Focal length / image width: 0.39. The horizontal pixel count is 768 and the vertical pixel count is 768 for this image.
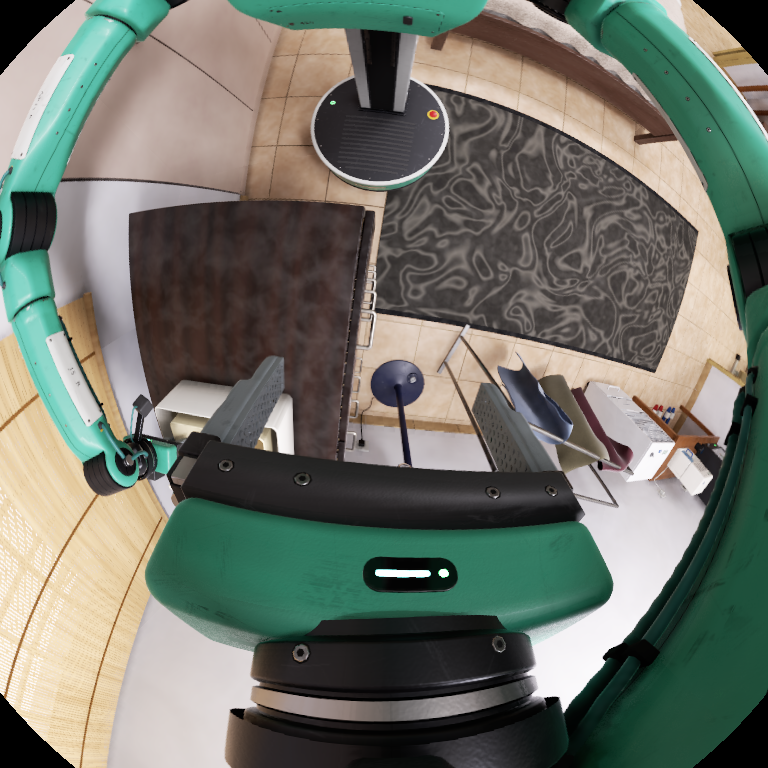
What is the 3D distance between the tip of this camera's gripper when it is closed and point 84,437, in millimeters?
388

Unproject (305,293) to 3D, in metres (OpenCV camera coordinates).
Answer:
(-0.130, -0.150, 0.464)

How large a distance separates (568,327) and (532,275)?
0.45 meters

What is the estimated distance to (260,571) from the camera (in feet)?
0.15

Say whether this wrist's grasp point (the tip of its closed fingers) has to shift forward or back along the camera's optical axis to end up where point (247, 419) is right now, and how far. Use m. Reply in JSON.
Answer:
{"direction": "back", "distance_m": 0.058}

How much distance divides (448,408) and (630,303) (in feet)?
5.05

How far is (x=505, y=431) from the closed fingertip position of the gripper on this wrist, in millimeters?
71

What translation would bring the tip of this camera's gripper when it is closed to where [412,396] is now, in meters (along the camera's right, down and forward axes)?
(0.176, 0.076, 1.651)

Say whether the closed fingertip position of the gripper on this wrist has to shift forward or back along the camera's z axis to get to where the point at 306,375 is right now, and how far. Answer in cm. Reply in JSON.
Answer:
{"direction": "forward", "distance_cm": 37.5}

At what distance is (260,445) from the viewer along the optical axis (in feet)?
2.01

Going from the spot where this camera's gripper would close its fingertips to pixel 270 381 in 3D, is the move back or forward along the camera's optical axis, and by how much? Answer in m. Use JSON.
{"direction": "back", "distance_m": 0.030}

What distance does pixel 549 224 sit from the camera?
4.303ft

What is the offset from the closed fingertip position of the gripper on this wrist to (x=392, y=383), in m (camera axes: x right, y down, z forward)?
(0.051, -0.003, 1.586)

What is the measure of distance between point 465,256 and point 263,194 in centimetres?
110.9

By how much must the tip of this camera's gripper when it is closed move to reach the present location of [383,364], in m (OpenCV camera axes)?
(-0.002, -0.113, 1.549)

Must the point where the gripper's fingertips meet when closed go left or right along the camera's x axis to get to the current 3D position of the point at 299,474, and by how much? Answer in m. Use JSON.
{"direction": "left", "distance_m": 0.020}

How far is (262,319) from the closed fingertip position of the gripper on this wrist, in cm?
39.8

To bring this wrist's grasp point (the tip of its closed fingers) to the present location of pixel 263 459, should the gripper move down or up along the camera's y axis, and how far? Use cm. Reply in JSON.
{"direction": "down", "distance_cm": 1.9}

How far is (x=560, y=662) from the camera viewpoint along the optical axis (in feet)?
2.04

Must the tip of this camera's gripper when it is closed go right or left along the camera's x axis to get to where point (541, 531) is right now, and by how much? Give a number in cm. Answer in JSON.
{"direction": "right", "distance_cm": 4.1}
